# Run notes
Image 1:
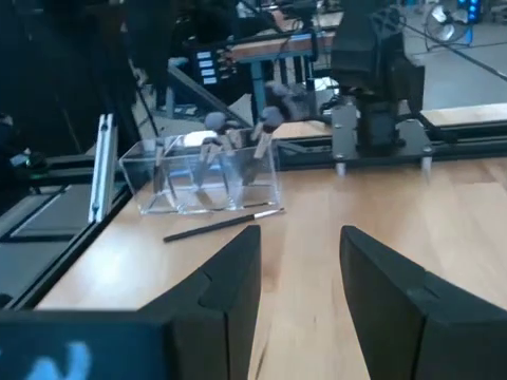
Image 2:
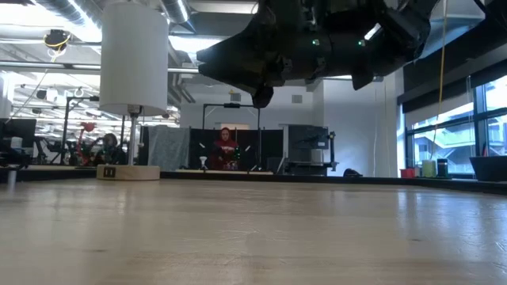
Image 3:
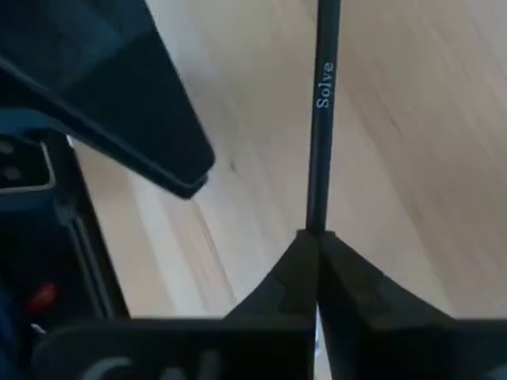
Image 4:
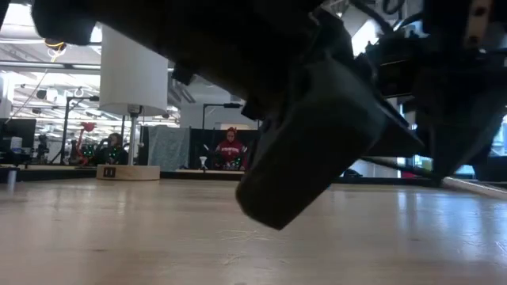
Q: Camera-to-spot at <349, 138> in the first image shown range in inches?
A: 19.0
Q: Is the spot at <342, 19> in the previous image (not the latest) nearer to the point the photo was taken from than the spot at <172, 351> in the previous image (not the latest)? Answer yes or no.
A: no
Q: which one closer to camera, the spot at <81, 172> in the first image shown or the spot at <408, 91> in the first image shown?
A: spot at <408, 91> in the first image shown
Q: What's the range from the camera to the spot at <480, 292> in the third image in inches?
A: 4.3
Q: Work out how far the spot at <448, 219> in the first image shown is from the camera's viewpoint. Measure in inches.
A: 13.3
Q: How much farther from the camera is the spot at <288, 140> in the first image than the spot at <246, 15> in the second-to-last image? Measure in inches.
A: 14.5
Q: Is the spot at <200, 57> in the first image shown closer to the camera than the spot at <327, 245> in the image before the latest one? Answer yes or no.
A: no
